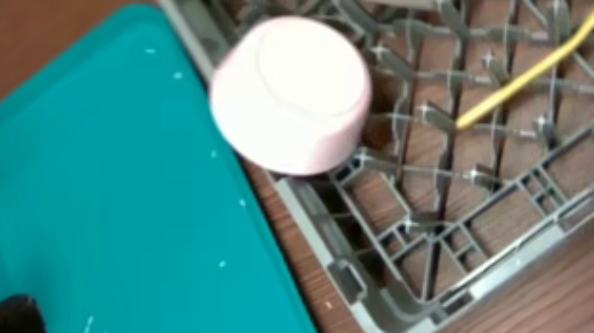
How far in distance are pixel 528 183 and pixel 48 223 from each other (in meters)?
0.463

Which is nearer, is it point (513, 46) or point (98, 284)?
point (513, 46)

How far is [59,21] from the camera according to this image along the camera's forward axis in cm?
66.6

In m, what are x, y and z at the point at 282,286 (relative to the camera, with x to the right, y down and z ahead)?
(-0.011, 0.099, 0.531)

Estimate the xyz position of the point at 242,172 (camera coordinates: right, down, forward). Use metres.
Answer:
(-0.047, 0.004, 0.552)

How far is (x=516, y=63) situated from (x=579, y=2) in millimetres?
64

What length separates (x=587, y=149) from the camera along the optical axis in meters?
0.433

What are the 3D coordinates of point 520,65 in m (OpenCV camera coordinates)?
(0.172, -0.077, 0.459)

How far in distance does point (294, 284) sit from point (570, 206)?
237 millimetres

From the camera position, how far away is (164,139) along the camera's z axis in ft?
1.946

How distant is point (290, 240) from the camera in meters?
0.534

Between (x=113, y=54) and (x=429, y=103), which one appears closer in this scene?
(x=429, y=103)

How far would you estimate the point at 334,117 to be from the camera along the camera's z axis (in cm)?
41.5

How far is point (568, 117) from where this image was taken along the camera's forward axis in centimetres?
44.1

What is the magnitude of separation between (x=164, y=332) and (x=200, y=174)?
143 millimetres

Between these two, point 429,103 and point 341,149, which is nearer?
point 341,149

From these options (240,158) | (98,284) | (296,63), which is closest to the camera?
(296,63)

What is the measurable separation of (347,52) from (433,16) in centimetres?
9.6

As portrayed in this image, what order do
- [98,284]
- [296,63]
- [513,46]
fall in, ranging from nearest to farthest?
[296,63] < [513,46] < [98,284]

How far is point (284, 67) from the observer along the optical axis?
1.377 ft

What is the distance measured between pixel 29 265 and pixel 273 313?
0.897 ft

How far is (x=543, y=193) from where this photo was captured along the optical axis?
1.446ft

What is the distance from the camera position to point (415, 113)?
1.613ft
